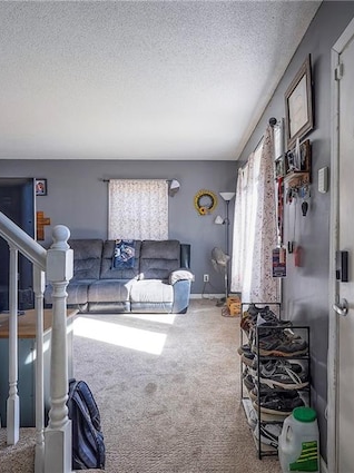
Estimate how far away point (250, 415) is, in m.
2.04
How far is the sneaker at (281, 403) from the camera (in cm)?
187.6
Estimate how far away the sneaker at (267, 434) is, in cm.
185.3
